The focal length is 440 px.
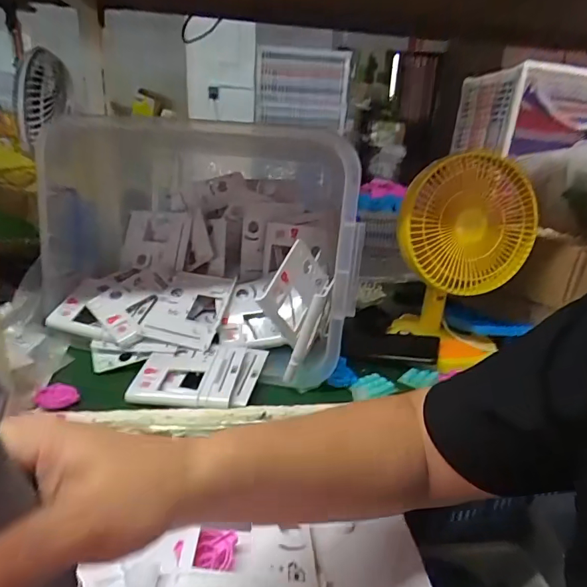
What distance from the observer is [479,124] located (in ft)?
7.32

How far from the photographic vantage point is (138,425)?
54.2 cm

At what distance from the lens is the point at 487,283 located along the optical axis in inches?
27.37

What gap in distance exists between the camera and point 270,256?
79.1 centimetres

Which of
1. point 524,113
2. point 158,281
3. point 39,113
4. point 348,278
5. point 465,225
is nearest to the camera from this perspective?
point 348,278

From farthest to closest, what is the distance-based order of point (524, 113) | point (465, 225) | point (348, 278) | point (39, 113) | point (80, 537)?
point (524, 113), point (39, 113), point (465, 225), point (348, 278), point (80, 537)

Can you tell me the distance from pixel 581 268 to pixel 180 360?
65.6 centimetres

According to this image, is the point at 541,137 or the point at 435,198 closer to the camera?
the point at 435,198

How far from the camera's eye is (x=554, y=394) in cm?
25.5

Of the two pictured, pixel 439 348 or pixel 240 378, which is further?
pixel 439 348

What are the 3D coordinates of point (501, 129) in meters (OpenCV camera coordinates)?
(0.823, -0.652, 1.740)

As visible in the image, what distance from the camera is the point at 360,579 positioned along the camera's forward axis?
38.4cm

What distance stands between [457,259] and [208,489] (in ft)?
1.88

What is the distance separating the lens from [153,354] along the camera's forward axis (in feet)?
2.18

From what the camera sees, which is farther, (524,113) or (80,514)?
(524,113)

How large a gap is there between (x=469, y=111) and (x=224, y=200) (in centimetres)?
178.6

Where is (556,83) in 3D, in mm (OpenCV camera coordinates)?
(1261, -1006, 2101)

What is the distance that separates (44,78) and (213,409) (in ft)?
2.42

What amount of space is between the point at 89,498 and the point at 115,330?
1.787ft

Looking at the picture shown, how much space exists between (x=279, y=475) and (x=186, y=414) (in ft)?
1.11

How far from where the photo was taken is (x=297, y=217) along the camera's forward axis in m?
0.82

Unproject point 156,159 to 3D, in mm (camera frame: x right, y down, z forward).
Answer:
(-286, -281, 916)

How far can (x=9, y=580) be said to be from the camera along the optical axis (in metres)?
0.16
